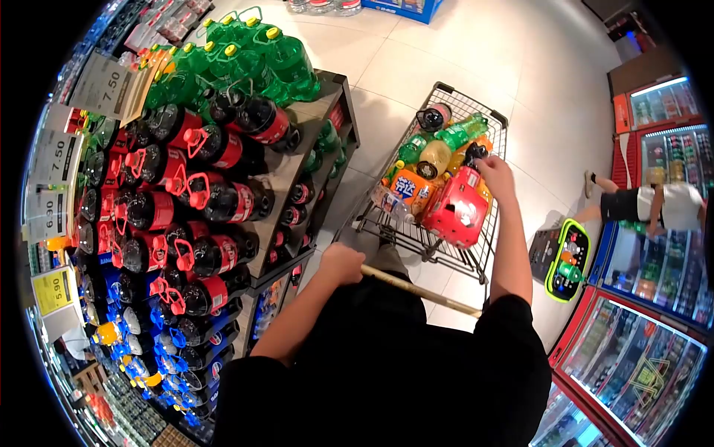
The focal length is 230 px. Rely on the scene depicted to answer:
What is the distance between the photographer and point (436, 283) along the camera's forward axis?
1518 millimetres

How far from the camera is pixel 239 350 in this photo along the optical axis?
72.5 cm

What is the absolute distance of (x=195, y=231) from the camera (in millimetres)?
492

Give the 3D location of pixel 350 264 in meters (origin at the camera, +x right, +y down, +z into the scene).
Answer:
(-0.052, 0.063, 0.568)

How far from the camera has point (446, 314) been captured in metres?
0.585

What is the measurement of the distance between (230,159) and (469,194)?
0.681 meters

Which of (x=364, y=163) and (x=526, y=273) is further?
(x=364, y=163)

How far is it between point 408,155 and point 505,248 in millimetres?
536

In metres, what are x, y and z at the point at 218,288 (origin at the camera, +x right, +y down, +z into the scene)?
(-0.419, 0.134, 0.520)

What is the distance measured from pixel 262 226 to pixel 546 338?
235.3 cm

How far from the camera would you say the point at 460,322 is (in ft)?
1.836

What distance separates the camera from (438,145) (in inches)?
31.06

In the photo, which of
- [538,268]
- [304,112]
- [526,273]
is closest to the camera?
[526,273]

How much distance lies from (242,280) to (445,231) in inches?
26.31

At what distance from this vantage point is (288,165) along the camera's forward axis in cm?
67.0

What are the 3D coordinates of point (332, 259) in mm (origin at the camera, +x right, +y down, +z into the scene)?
(-95, 49, 551)

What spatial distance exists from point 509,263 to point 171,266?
87.4 cm

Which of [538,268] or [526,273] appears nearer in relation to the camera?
[526,273]

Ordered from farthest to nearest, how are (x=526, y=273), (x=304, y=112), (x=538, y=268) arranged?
(x=538, y=268) > (x=304, y=112) > (x=526, y=273)

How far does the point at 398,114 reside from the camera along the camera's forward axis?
4.738 ft

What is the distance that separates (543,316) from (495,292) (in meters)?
1.772

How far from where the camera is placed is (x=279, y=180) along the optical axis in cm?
67.6

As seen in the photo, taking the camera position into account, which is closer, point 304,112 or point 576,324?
point 304,112
